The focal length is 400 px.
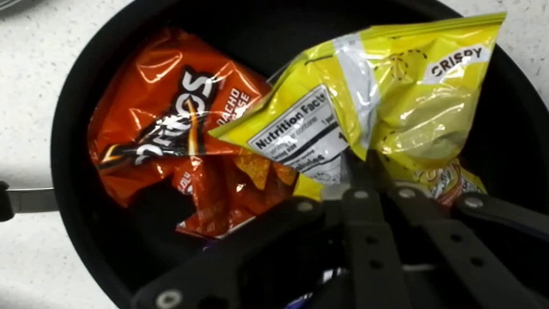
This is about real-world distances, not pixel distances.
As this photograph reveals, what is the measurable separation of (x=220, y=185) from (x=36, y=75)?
162 millimetres

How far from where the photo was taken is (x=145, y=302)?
86 millimetres

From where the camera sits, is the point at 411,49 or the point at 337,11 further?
the point at 337,11

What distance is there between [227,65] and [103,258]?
0.157 meters

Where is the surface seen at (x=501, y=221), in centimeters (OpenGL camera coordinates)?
(6.1, -1.8, -10.9)

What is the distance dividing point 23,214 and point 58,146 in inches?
6.44

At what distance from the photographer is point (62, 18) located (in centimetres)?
26.0

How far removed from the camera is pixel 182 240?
311 millimetres

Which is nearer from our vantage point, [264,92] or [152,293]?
[152,293]

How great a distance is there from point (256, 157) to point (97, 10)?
140 mm

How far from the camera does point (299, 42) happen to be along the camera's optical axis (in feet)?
0.760

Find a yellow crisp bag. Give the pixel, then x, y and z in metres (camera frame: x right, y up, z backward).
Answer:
(428, 110), at (0.059, 0.017, -0.152)

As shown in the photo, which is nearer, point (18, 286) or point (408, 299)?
point (408, 299)

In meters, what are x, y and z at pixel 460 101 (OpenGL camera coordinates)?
(0.069, 0.020, -0.148)

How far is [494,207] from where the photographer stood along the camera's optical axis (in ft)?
0.375

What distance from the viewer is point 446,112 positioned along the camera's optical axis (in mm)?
150

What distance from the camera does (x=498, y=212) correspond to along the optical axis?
11.2cm

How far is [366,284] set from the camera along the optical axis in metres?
0.081
